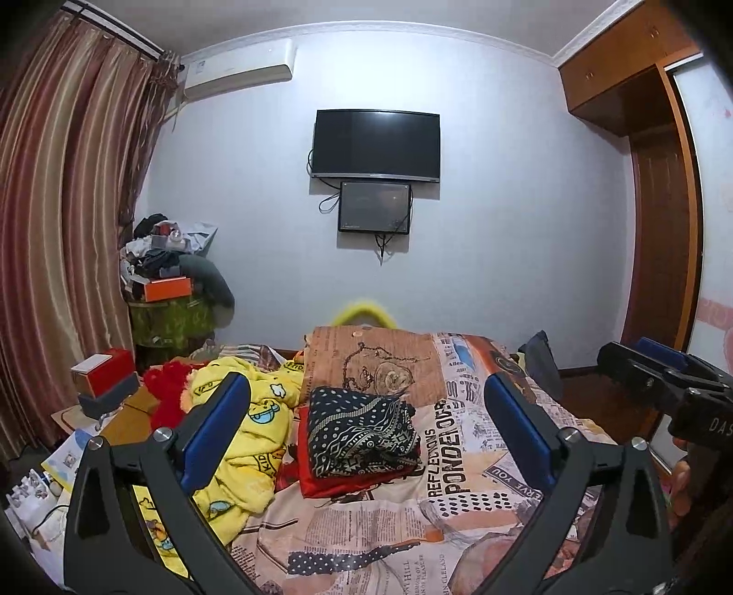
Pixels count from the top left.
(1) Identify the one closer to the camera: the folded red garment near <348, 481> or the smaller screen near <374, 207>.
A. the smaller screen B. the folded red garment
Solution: B
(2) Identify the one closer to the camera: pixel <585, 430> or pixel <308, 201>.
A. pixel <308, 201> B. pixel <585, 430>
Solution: B
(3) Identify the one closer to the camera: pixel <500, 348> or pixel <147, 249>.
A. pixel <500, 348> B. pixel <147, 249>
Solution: A
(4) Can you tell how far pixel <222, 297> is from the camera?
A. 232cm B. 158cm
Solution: B
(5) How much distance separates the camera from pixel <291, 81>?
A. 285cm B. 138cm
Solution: B
